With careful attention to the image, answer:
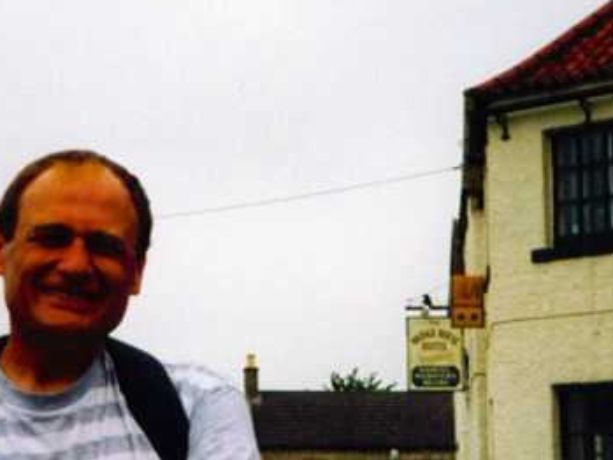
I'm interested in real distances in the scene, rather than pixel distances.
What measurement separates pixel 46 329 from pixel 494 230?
14.9 m

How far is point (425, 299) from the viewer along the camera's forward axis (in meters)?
22.4

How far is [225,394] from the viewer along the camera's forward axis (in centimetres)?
230

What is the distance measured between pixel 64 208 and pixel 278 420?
6772 cm

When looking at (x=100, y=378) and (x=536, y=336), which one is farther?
(x=536, y=336)

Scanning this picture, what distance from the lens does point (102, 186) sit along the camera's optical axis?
226 centimetres

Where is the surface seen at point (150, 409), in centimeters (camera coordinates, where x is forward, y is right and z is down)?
(221, -24, 28)

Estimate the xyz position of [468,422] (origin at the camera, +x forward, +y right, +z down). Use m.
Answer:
(23.81, 2.70, 3.22)

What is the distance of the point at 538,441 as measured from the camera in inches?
642

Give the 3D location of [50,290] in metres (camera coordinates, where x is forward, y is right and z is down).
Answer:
(2.21, -0.40, 0.10)

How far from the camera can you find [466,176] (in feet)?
65.1

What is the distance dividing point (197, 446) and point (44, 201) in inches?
18.1

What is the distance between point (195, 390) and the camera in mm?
2283

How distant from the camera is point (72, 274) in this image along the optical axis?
7.22 feet

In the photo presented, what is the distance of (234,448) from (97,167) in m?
0.50

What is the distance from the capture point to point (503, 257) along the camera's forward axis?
1679cm

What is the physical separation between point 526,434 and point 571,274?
192cm

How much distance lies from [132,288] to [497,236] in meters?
14.8

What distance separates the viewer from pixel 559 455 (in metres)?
16.3

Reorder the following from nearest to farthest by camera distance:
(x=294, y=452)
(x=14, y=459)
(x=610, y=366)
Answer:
(x=14, y=459)
(x=610, y=366)
(x=294, y=452)

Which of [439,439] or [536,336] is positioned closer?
[536,336]

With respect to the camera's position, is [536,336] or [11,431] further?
[536,336]

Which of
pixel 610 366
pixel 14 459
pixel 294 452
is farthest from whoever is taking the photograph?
pixel 294 452
